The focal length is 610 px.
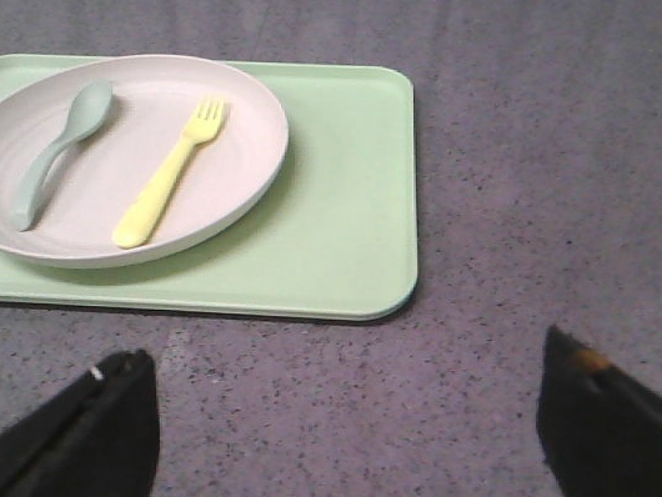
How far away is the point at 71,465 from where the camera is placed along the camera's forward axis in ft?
0.281

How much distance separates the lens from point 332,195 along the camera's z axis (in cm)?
41.6

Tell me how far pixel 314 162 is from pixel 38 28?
0.352 m

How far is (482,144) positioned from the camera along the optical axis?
45.4 centimetres

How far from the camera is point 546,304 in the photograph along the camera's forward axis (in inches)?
13.80

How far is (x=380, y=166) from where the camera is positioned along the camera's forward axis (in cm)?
43.6

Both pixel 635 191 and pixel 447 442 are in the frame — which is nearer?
pixel 447 442

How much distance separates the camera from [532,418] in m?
0.303

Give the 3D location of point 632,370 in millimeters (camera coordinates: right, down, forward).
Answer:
(154, 62, 320)

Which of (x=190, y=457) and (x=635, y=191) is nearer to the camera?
(x=190, y=457)

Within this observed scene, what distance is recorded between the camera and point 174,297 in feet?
1.171

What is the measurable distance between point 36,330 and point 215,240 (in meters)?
0.112

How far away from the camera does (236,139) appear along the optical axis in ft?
1.521

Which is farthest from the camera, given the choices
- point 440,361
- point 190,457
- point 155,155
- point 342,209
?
point 155,155

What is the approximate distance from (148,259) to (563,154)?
0.297 metres

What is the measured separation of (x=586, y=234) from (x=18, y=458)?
370 millimetres

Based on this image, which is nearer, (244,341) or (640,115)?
(244,341)

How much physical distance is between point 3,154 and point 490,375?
36.8 cm

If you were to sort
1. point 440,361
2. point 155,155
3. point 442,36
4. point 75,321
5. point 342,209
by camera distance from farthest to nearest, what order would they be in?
point 442,36
point 155,155
point 342,209
point 75,321
point 440,361

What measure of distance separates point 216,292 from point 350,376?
9.4cm

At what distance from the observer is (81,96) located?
1.572 feet

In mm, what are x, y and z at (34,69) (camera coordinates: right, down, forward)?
(-260, -157, 538)

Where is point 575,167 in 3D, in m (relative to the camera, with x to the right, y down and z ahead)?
(0.172, -0.057, 0.434)
